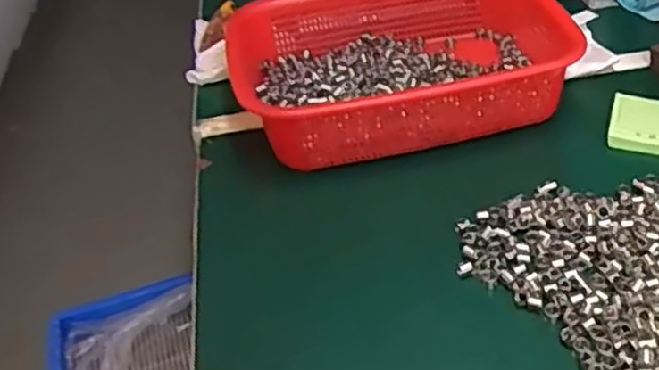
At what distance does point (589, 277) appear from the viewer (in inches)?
17.95

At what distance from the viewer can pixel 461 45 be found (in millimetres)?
710

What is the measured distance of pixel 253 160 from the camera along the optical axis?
62.7cm

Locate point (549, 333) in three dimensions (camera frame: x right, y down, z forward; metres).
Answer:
(0.134, 0.091, 0.432)

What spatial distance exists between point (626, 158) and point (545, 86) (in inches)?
3.50

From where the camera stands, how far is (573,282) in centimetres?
45.4

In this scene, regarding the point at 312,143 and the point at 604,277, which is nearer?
the point at 604,277

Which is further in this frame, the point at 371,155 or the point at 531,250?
the point at 371,155

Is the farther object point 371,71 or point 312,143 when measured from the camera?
point 371,71

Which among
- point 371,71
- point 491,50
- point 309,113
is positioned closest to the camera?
point 309,113

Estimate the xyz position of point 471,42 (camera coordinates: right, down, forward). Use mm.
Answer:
(145, -146, 712)

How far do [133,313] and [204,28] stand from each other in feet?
2.075

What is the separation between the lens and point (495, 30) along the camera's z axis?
71.5 centimetres

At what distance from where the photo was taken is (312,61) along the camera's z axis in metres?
0.699

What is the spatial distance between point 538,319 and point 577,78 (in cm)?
29.6

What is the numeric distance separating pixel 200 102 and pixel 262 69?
76mm

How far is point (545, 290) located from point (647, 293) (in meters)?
0.064

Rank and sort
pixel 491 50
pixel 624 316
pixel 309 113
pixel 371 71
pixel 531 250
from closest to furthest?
pixel 624 316 < pixel 531 250 < pixel 309 113 < pixel 371 71 < pixel 491 50

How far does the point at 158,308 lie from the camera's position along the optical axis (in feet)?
4.038

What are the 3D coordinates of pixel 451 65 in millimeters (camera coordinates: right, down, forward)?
(113, -111, 651)

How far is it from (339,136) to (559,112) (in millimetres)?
204

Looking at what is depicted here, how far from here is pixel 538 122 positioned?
0.600 metres

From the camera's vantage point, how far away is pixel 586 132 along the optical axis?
587 mm
